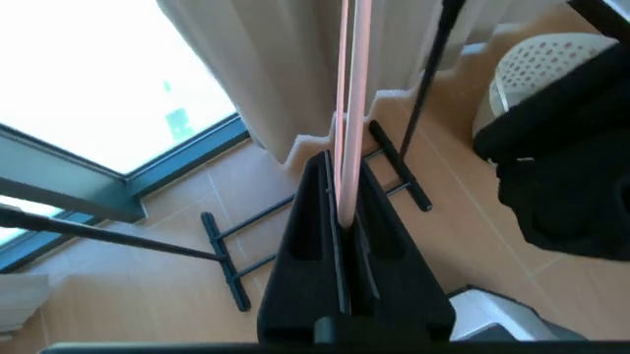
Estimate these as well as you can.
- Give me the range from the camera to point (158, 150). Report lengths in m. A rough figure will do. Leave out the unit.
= 1.32
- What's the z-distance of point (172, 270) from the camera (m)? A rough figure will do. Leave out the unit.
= 1.26
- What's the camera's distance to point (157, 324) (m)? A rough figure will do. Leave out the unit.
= 1.20
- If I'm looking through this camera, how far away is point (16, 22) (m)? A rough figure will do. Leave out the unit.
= 0.71
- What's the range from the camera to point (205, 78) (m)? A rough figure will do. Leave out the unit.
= 1.10
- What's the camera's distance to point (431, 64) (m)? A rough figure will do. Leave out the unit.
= 0.64
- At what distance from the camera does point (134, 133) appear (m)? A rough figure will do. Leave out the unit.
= 1.16
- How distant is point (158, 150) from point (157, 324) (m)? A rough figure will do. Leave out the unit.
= 0.68
